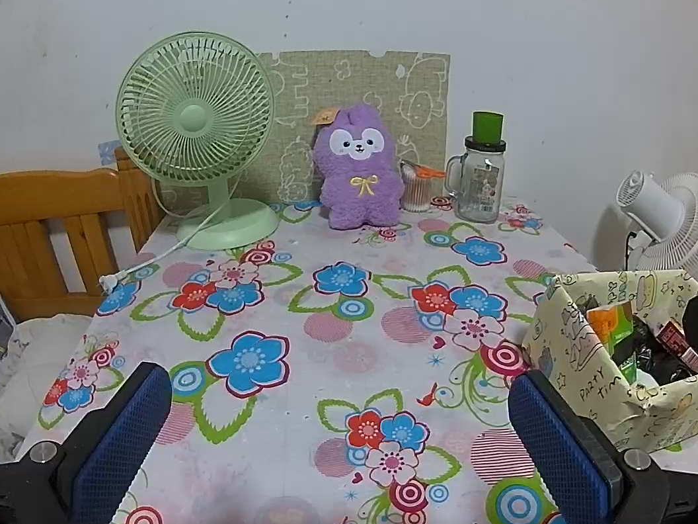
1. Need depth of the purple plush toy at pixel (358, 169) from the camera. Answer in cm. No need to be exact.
65
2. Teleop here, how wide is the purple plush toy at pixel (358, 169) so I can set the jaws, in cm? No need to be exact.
13
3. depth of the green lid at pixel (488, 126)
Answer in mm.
620
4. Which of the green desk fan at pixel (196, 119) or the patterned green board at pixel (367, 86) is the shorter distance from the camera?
green desk fan
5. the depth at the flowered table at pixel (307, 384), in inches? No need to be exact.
15
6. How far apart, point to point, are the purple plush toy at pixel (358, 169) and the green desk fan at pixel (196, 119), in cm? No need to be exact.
28
